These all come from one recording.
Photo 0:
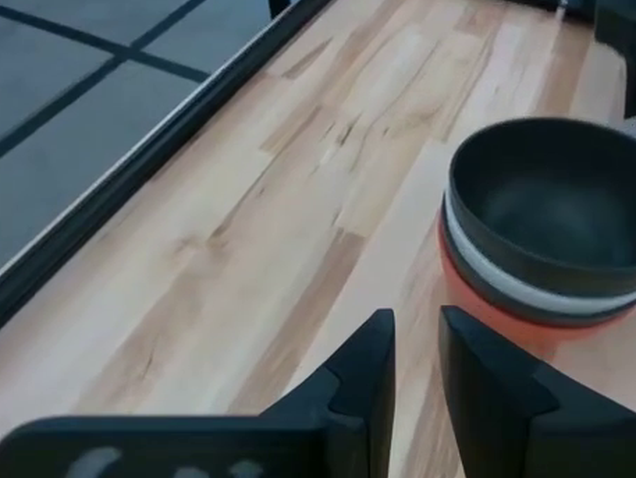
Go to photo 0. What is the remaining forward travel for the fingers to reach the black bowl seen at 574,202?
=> 0.232 meters along the approach axis.
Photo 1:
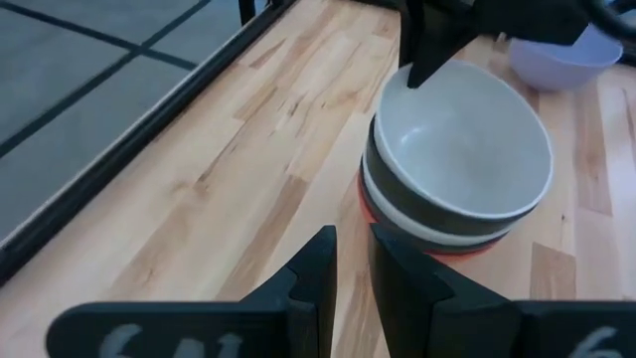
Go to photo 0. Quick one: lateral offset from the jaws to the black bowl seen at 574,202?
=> Looks like 0.140 meters right.
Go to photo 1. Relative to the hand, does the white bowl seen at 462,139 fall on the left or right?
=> Right, that's it.
